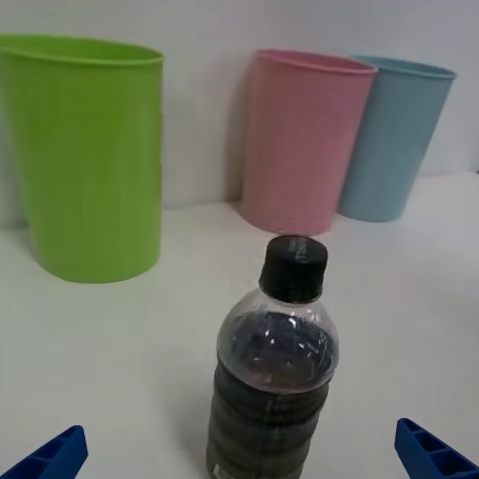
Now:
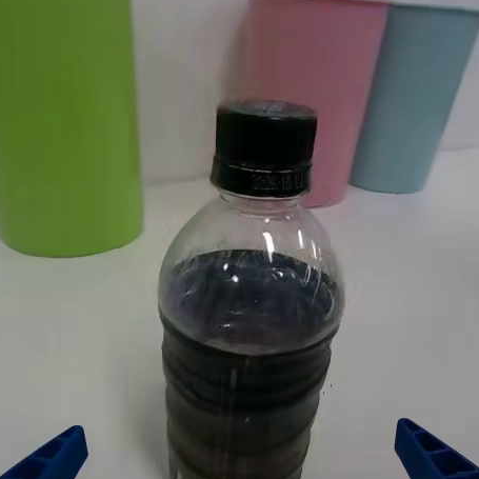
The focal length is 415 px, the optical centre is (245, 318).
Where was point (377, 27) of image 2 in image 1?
[364, 90]
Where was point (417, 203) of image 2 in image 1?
[395, 232]
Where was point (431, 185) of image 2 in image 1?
[408, 214]
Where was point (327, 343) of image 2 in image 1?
[328, 384]
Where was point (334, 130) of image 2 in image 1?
[325, 171]
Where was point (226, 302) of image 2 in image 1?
[268, 361]
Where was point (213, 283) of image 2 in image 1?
[258, 347]
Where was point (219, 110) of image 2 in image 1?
[269, 247]
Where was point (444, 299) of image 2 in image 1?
[413, 325]
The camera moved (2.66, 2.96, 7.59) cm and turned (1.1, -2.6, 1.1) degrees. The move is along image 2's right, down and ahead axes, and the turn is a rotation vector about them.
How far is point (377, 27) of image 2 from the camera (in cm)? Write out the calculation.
Match in image 1: (364, 90)
Lens distortion: small
With the camera's turn undone = (364, 90) rotated by (-1.1, 2.6, -1.1) degrees = (379, 95)
Shift in y = 95 − 27 = 68 px
Pixels from centre = 95 − 318 = -223 px
Depth = (focal length × move down − pixels from centre × move ahead) / shift = (415 × 2.96 − (-223) × 7.59) / 68 = (1228.4 − (-1692.57)) / 68 = 2920.97 / 68 = 43.0 cm
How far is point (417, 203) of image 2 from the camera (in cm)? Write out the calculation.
Match in image 1: (395, 232)
Lens distortion: small
With the camera's turn undone = (395, 232) rotated by (-1.1, 2.6, -1.1) degrees = (414, 236)
Shift in y = 236 − 203 = 33 px
Pixels from centre = 236 − 318 = -82 px
Depth = (focal length × move down − pixels from centre × move ahead) / shift = (415 × 2.96 − (-82) × 7.59) / 33 = (1228.4 − (-622.38)) / 33 = 1850.78 / 33 = 56.1 cm
